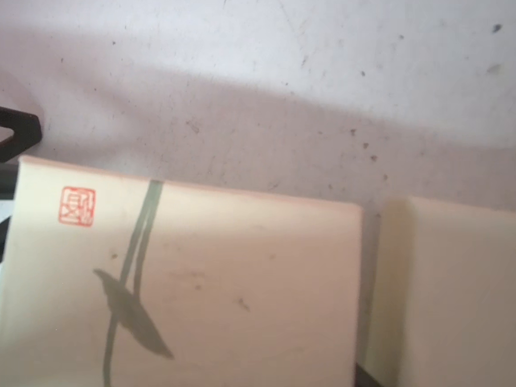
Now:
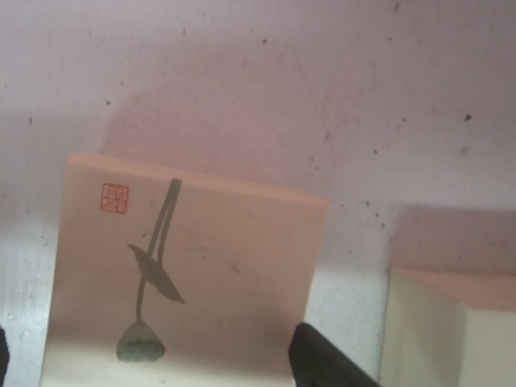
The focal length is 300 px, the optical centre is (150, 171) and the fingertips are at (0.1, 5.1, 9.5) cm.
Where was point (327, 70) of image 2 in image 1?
out of view
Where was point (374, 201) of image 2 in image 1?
[362, 129]
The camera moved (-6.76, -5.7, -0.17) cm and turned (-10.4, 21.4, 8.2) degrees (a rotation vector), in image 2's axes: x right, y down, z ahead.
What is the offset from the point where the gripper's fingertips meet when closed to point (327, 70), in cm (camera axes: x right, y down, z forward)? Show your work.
Match in image 1: out of view, so can't triangulate
Depth by eye ≈ 12.5 cm
Right of the camera ≈ 7.4 cm
Down from the camera ≈ -3.9 cm
From the fingertips = (right, down, depth) − fingertips = (7.4, -3.9, 12.5) − (0.1, 5.1, 9.5) = (7.3, -9.0, 3.0) cm
Between the fingers? no
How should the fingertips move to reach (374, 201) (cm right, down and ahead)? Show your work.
Match in image 1: (362, 129)
Lens distortion: small
With the camera's turn undone = (362, 129) rotated by (10.4, -21.4, -8.2) degrees = (219, 63)
Shift in x = 219 − 374 = -155 px
Pixels from centre = 219 − 150 = 69 px
Depth = (focal length × move right − pixels from centre × move ahead) / shift = (300 × (-6.76) − 69 × (-0.17)) / (-155) = (-2028 − (-11.73)) / (-155) = -2016.27 / (-155) = 13.0 cm
Right of the camera = (x − centre x) × depth / focal length = (374 − 150) × 13.0 / 300 = 9.7 cm
Down from the camera = (y − centre y) × depth / focal length = (201 − 171) × 13.0 / 300 = 1.3 cm
From the fingertips = (right, down, depth) − fingertips = (9.7, 1.3, 13.0) − (0.1, 5.1, 9.5) = (9.6, -3.8, 3.5) cm
Between the fingers? no
